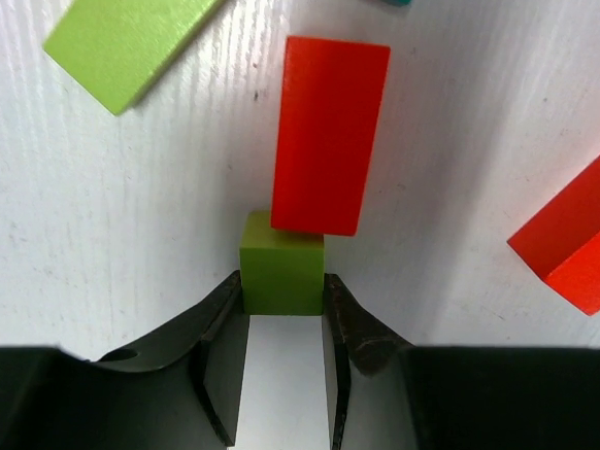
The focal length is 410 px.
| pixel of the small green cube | (279, 269) |
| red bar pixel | (330, 134) |
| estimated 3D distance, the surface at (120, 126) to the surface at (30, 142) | 3 cm |
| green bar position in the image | (134, 36) |
